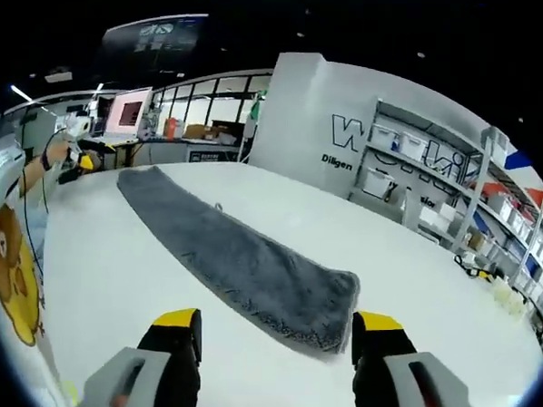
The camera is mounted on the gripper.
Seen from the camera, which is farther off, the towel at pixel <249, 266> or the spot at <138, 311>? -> towel at pixel <249, 266>
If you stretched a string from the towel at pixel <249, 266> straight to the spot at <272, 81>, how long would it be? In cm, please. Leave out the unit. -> 325
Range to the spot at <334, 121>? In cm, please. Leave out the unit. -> 243
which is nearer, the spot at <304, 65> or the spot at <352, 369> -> spot at <352, 369>
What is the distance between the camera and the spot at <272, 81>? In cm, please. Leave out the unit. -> 272
